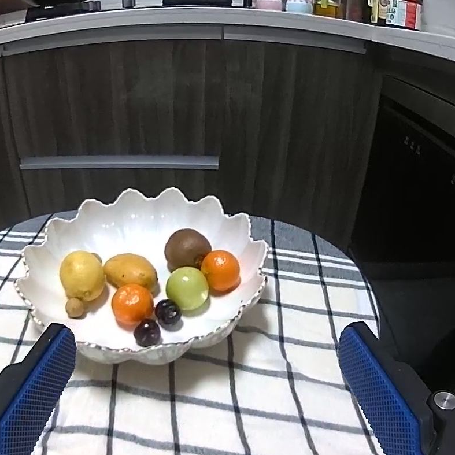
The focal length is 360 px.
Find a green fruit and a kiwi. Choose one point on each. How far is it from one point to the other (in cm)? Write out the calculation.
Green fruit: at (187, 288), depth ≈ 38.2 cm
Kiwi: at (187, 249), depth ≈ 42.6 cm
Gap across the image ≈ 4.0 cm
Depth gap = 42.6 - 38.2 = 4.4 cm
Straight-line distance = √(gap across the image² + depth gap²) = √(4.0² + 4.4²) = 5.9 cm
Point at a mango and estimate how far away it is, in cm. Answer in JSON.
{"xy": [130, 271], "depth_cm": 40.4}
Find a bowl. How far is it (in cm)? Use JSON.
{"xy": [144, 210], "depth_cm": 51.2}
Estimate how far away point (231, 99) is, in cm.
85.5
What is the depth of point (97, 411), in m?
0.291
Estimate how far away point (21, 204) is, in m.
1.031
